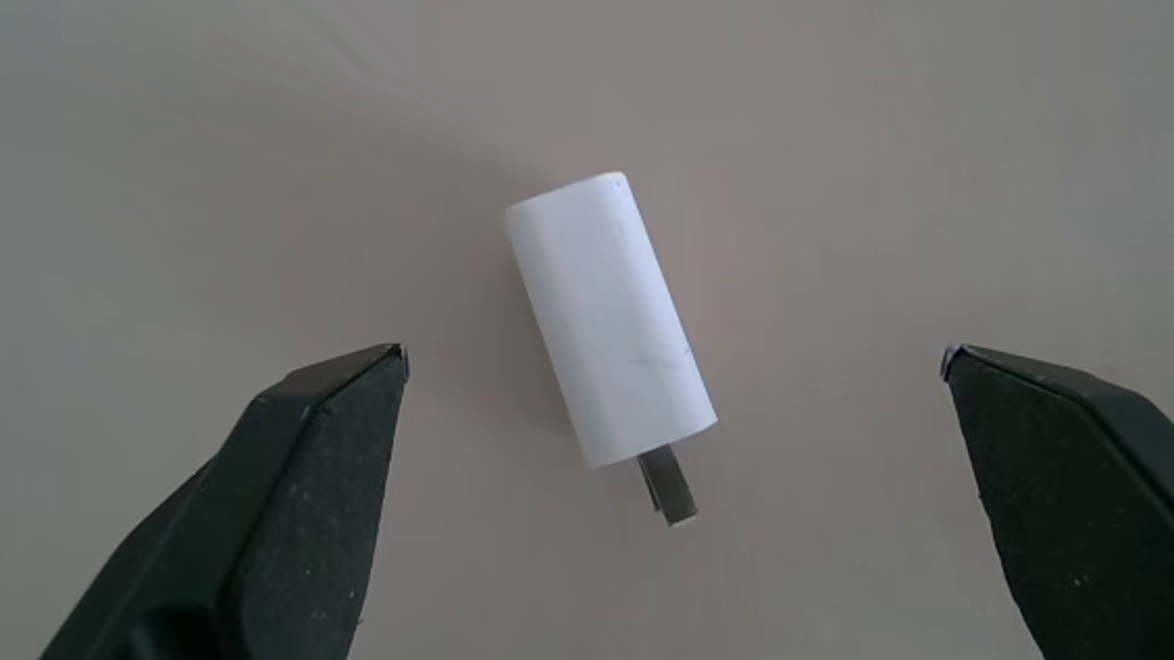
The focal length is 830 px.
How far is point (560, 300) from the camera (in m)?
0.143
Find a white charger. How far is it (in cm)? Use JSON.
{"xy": [608, 319], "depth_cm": 14.2}
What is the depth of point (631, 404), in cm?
14.0
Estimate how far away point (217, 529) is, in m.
0.063
